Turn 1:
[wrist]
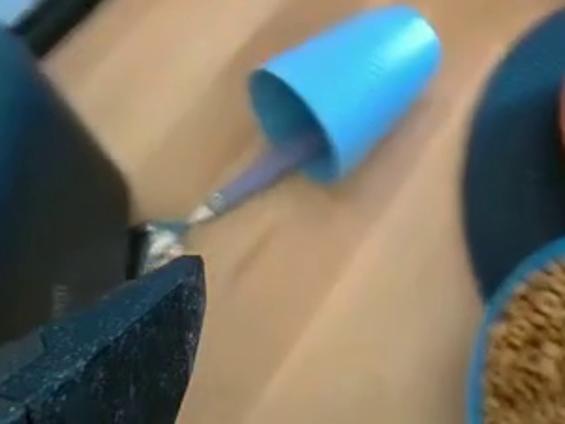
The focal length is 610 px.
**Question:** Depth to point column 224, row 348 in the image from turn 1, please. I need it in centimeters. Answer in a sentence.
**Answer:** In camera coordinates, point column 224, row 348 in the image from turn 1 has a depth of 34.7 centimeters.

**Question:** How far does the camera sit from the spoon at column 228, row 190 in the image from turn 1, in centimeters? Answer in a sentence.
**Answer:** Judging by eye, the spoon at column 228, row 190 in the image from turn 1 is 37.7 centimeters from the camera.

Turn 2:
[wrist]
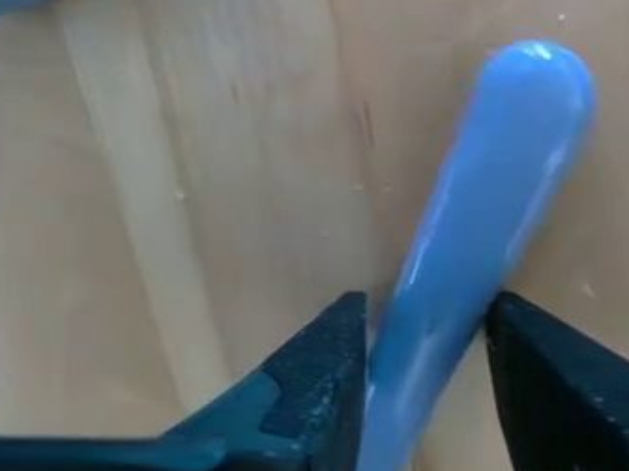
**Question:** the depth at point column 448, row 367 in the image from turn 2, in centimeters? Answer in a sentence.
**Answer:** The image puts point column 448, row 367 in the image from turn 2 at a depth of 10.6 centimeters.

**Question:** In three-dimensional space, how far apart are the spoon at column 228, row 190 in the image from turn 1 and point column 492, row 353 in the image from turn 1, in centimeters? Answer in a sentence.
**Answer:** From the spoon at column 228, row 190 in the image from turn 1 to point column 492, row 353 in the image from turn 1 it is 17.9 centimeters.

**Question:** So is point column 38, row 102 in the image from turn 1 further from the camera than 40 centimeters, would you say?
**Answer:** No

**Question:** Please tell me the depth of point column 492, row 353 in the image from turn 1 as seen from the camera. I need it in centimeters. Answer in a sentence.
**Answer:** Point column 492, row 353 in the image from turn 1 appears at a camera distance of 29.9 centimeters.

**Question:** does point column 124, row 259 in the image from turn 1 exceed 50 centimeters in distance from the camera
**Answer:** No

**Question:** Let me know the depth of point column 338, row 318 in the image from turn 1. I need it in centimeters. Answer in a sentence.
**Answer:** Point column 338, row 318 in the image from turn 1 is at a depth of 35.1 centimeters.

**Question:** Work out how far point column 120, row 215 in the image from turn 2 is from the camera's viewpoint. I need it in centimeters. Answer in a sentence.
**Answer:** Judging by eye, point column 120, row 215 in the image from turn 2 is 11.6 centimeters from the camera.

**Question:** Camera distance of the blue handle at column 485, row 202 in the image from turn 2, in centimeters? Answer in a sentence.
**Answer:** From where the picture was taken, the blue handle at column 485, row 202 in the image from turn 2 is about 9.5 centimeters away.

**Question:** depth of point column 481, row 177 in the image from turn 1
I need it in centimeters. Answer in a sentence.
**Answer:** The image puts point column 481, row 177 in the image from turn 1 at a depth of 37.7 centimeters.

